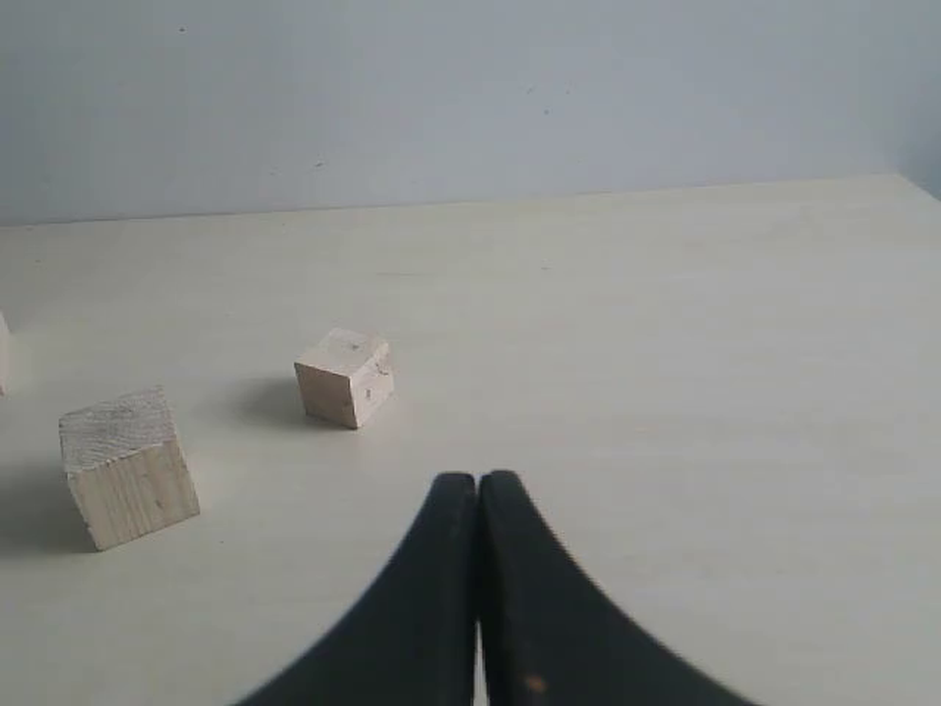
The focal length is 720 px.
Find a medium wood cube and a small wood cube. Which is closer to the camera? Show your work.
Medium wood cube: at (127, 465), depth ≈ 33.9 cm
Small wood cube: at (346, 377), depth ≈ 40.0 cm
Comparison: 33.9 < 40.0
Answer: medium wood cube
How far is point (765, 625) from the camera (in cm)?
30.8
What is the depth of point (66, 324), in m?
0.536
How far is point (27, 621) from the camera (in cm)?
32.2
